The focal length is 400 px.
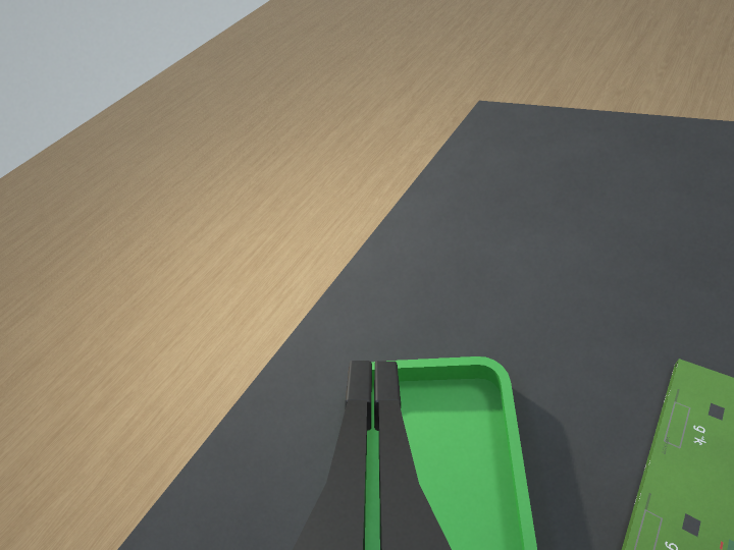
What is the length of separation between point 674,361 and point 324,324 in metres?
0.296

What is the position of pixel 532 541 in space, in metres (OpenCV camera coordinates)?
(0.097, 0.157, 0.236)

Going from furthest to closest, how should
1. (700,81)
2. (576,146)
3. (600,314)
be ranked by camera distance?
(700,81), (576,146), (600,314)

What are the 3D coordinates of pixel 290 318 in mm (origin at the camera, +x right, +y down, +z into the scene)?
(-319, 180, 1664)

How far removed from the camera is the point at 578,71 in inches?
89.76

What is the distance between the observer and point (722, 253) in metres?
0.350

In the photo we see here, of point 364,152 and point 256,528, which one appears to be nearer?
point 256,528

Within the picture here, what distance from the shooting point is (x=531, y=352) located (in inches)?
13.25

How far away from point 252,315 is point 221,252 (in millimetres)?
504

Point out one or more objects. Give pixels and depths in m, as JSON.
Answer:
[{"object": "tray", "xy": [460, 453], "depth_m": 0.298}]

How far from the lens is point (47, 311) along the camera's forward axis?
210.5 centimetres

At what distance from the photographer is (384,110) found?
2548 mm

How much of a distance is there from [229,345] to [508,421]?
153.4 centimetres

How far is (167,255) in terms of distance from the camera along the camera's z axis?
215.2 centimetres

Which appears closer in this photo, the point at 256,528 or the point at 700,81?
the point at 256,528

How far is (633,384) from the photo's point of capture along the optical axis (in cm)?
30.2

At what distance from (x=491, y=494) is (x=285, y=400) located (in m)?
0.187

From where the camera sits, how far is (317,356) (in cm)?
38.7
